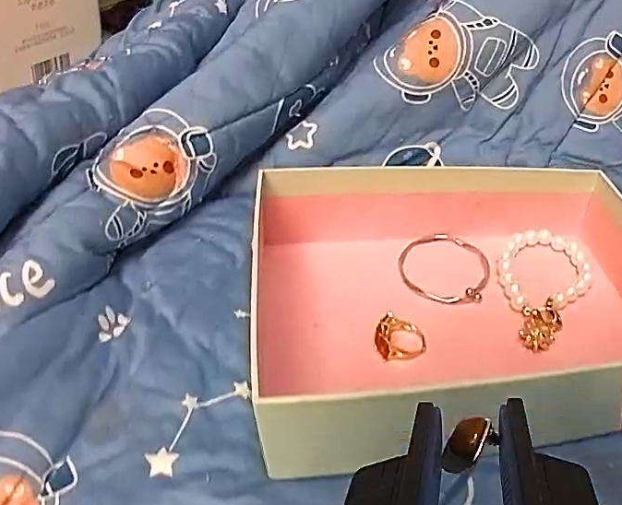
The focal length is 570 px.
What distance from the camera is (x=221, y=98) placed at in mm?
319

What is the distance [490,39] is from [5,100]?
1.003 ft

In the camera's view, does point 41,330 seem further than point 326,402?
Yes

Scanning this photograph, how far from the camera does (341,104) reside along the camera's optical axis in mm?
361

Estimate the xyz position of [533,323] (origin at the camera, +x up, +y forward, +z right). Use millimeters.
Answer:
(-36, 266, 111)

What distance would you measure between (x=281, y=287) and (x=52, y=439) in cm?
14.0

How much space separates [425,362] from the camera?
251mm

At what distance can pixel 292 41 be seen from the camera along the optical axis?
33.5 centimetres

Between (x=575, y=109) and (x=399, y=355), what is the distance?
0.254m

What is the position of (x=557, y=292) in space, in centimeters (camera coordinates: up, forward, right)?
(-2.2, 28.6, 13.3)

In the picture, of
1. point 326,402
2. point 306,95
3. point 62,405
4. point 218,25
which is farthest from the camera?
point 218,25

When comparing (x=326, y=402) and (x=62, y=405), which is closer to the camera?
(x=326, y=402)

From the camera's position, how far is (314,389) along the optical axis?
24.0 cm

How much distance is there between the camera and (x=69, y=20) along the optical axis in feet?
1.573

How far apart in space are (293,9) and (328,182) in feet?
0.411

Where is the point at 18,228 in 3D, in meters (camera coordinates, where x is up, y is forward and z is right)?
(0.013, 0.269, -0.156)

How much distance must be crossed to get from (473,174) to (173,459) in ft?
0.690

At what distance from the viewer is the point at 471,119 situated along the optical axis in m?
0.383

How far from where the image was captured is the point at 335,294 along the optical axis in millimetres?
288

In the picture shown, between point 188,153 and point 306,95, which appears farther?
point 306,95

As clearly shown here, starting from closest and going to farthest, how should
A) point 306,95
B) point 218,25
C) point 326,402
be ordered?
1. point 326,402
2. point 306,95
3. point 218,25

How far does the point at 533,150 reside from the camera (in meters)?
0.385

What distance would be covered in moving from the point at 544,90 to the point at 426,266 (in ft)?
0.596
